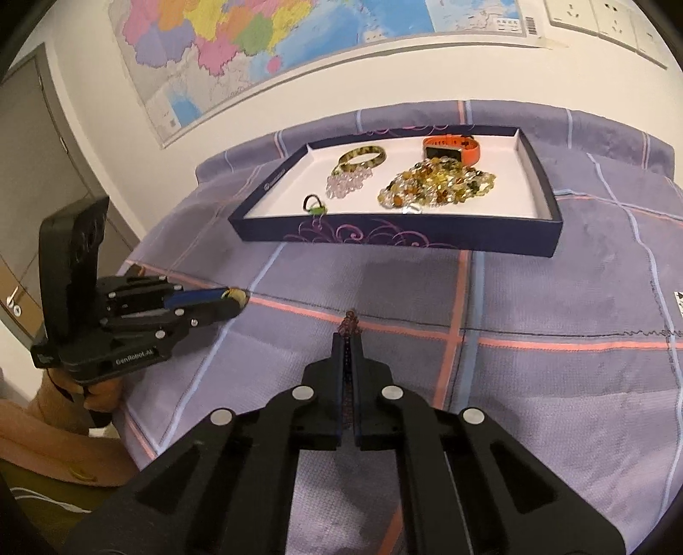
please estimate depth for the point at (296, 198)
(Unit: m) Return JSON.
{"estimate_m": 0.301}
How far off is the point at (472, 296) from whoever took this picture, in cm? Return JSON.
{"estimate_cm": 14.6}
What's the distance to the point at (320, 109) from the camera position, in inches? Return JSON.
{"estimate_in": 15.7}
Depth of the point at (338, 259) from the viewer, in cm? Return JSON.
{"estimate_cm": 20.6}
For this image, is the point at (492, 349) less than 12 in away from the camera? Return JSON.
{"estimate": true}
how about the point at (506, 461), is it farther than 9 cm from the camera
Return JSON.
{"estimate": false}
